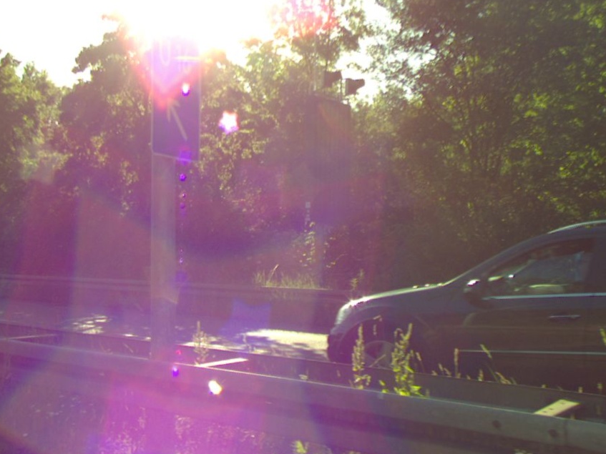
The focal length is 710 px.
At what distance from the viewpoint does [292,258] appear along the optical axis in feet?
73.7

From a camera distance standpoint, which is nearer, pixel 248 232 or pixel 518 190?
pixel 518 190

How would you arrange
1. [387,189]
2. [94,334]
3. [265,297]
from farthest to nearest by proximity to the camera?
[387,189], [265,297], [94,334]

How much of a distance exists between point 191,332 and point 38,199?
13.5 metres

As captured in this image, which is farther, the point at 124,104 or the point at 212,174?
the point at 124,104

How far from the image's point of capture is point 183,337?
42.3 ft

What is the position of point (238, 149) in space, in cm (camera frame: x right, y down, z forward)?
(-215, -249, 2343)

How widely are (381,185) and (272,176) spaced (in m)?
27.9

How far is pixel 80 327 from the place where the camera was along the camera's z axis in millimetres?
14010

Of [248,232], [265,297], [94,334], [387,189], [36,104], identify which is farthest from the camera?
[36,104]

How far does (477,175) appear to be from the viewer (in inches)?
689

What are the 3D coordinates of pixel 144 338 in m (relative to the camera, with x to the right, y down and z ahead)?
(-2.83, 1.94, 12.44)

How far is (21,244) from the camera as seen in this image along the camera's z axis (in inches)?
970

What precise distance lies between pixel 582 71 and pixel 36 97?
26.0 m

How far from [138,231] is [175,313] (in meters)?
6.29

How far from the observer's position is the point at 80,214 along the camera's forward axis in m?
25.2

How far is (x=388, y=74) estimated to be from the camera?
18.1 metres

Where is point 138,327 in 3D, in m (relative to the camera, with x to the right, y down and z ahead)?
(-3.39, 2.03, 14.36)

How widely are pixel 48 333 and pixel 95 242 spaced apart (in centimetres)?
1207

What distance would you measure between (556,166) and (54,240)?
16252 mm

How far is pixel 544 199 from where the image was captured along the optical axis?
1671 centimetres

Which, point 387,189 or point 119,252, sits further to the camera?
point 119,252

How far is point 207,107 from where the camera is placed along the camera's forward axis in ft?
87.9
